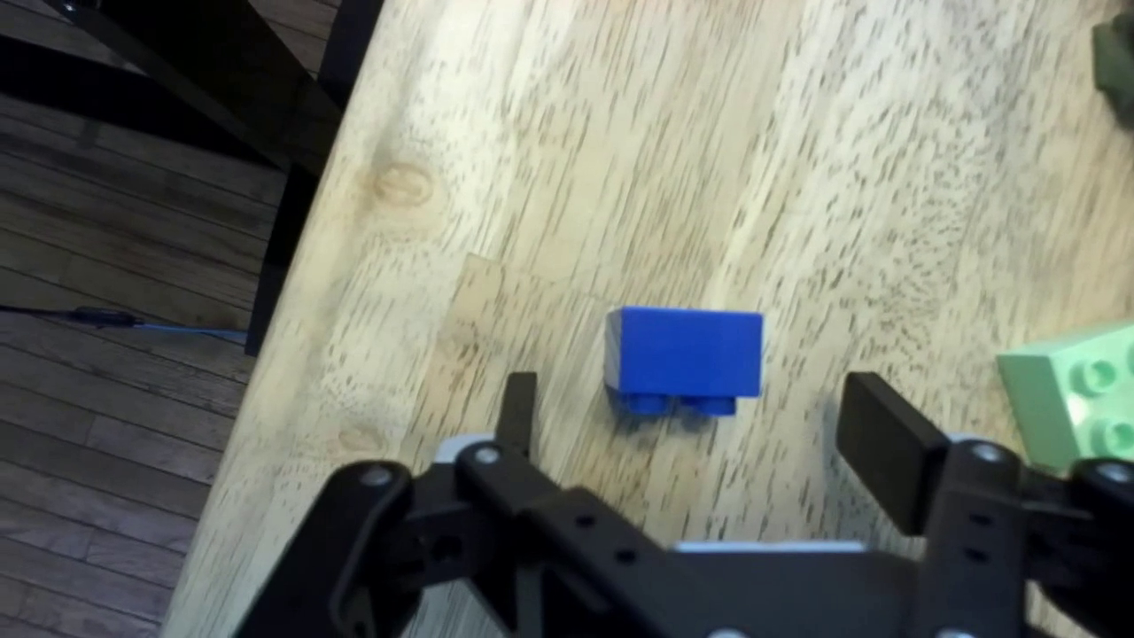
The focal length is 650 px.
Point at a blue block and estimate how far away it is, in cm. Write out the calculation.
Location: (688, 353)
Edge pixels: (682, 408), (686, 309)
Size in pixels = sqrt((686 - 682)^2 + (408 - 309)^2) = 99 px
Real size: about 2.4 cm
Distance from the camera = focal length * real size / size in pixels = 650 * 2.4 / 99 = 15.8 cm
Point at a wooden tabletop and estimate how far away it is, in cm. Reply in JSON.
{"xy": [620, 177], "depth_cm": 17.3}
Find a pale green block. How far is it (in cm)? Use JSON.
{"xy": [1031, 398], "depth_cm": 16.9}
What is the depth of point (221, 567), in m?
0.17
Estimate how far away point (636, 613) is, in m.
0.07
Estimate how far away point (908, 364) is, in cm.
17.6
